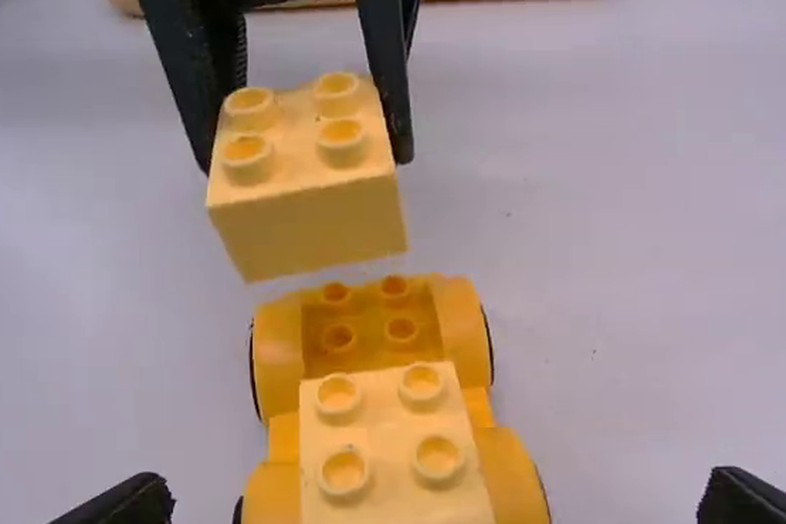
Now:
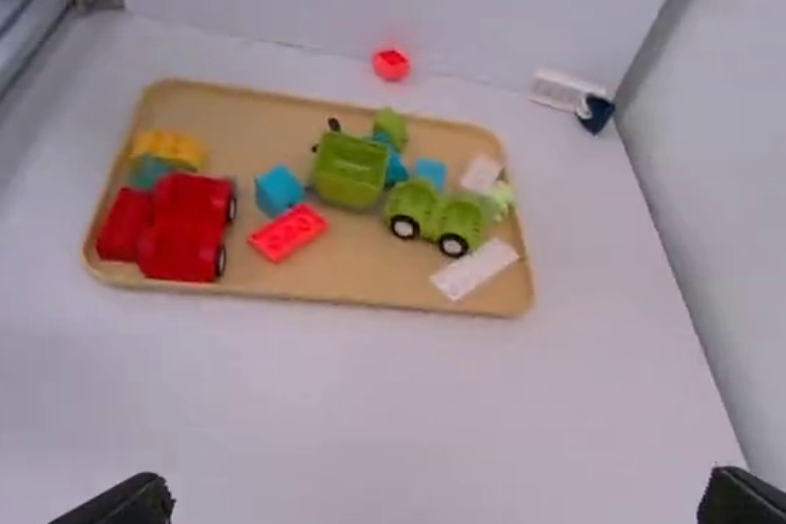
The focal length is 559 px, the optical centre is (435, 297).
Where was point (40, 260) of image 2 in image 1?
[65, 18]
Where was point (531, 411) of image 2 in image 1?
[668, 34]
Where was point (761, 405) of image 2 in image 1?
out of view
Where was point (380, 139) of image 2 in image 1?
out of view
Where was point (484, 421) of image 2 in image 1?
[613, 44]
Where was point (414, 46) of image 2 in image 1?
out of view
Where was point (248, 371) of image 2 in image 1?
[313, 47]
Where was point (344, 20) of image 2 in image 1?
out of view
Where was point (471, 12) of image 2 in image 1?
out of view
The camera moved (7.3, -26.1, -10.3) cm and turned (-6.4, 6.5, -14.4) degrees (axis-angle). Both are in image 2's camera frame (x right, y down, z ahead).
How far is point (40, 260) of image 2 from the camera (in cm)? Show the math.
Same point in image 1: (65, 18)
Lens distortion: small
Without the rotation = (65, 18) rotated by (6.4, -6.5, 14.4) degrees = (38, -202)
Disparity in y = -202 - 260 = -462 px
Pixels from centre = -202 - 297 = -499 px
Depth = (focal length * move down - pixels from centre * move ahead) / disparity = (559 * (-26.1) - (-499) * (-10.3)) / (-462) = (-14589.9 - 5139.7) / (-462) = -19729.6 / (-462) = 42.7 cm
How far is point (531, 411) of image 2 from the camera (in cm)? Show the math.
Same point in image 1: (668, 34)
Lens distortion: small
Without the rotation = (668, 34) rotated by (6.4, -6.5, 14.4) degrees = (673, 29)
Disparity in y = 29 - 411 = -382 px
Pixels from centre = 29 - 297 = -268 px
Depth = (focal length * move down - pixels from centre * move ahead) / disparity = (559 * (-26.1) - (-268) * (-10.3)) / (-382) = (-14589.9 - 2760.4) / (-382) = -17350.3 / (-382) = 45.4 cm
